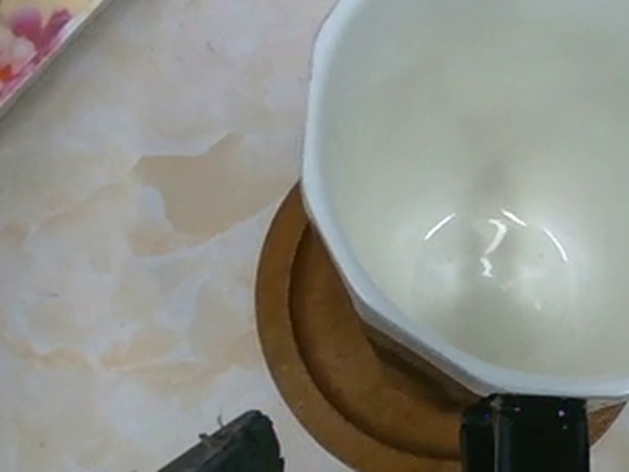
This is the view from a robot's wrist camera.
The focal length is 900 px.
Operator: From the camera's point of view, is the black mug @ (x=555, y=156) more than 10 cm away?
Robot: yes
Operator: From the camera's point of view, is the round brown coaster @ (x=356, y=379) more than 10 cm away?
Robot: yes
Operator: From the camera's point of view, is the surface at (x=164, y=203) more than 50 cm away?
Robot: no
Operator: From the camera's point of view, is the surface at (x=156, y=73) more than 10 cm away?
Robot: yes
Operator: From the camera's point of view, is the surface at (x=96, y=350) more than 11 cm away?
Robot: yes
